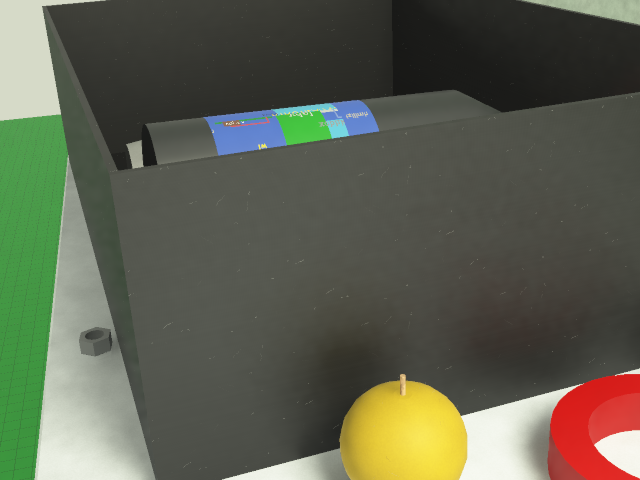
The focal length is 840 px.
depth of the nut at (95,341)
0.546 metres.
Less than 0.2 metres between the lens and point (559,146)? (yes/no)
No.
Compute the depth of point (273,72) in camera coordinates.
0.981 metres.
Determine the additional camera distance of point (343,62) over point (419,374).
0.557 metres.
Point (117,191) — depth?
0.356 metres.
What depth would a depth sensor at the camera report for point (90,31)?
0.896 metres.
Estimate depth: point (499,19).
0.781 metres.
